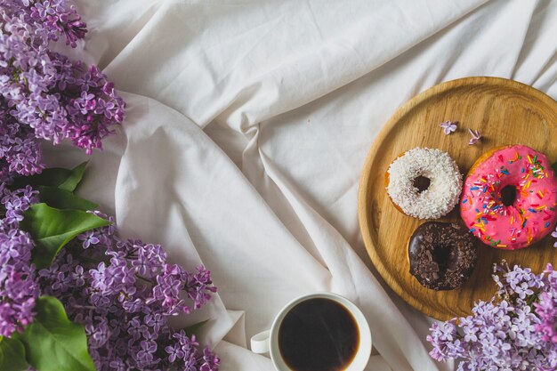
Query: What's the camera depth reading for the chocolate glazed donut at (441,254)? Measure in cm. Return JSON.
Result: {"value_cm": 73.0}
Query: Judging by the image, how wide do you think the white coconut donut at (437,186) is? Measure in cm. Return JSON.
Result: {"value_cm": 6.6}
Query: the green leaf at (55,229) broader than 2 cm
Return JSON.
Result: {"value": true}
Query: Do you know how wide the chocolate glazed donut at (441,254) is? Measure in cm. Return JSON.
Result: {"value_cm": 6.3}
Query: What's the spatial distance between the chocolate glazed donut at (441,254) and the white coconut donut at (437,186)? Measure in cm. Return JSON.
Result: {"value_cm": 6.1}
